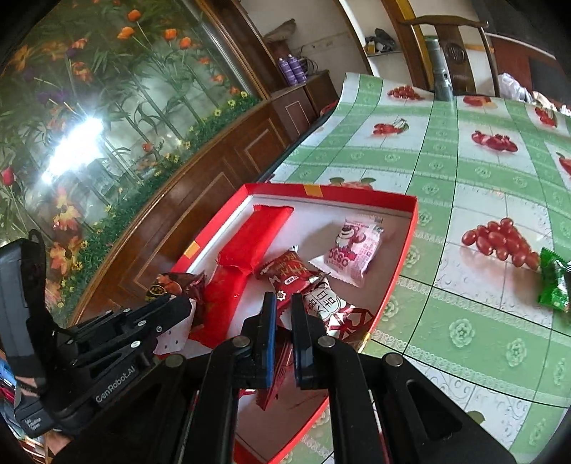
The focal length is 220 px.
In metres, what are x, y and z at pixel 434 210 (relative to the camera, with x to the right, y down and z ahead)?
(0.156, -0.032, 0.187)

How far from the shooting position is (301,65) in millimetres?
1100

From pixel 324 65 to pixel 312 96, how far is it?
0.393 m

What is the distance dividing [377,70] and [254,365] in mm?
1545

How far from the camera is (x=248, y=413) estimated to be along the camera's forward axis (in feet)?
0.465

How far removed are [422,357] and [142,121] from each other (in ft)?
3.827

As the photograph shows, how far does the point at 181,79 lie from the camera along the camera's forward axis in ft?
2.692

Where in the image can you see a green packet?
(552, 285)

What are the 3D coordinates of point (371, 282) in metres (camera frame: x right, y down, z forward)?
(0.071, 0.033, 0.165)

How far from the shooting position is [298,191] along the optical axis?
0.895 ft

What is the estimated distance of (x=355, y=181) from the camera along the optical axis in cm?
27.2

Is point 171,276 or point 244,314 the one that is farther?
point 171,276

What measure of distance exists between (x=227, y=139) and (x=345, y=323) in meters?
1.089

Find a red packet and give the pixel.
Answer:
[276, 374]

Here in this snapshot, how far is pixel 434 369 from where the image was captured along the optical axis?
0.353 feet

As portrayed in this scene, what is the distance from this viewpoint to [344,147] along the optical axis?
0.339m

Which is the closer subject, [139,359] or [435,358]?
[139,359]

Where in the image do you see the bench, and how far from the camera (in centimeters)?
[464, 186], 18.2 centimeters

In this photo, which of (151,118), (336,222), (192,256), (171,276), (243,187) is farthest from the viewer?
(151,118)

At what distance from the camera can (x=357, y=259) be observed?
0.168 metres
